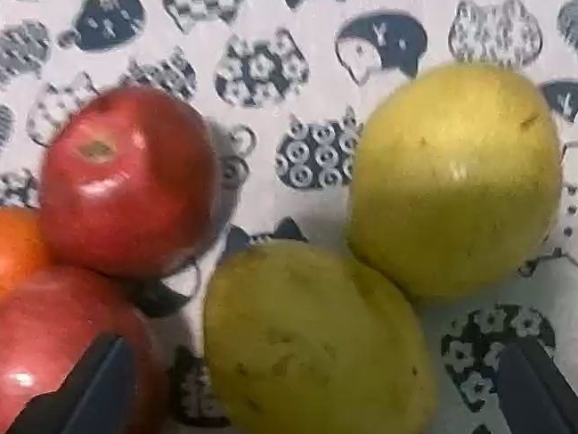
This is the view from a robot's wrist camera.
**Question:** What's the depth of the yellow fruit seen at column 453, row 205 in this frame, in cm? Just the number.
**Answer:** 15.0

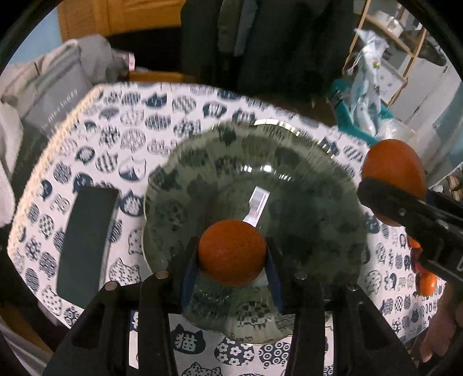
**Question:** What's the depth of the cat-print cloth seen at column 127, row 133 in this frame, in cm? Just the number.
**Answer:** 23.2

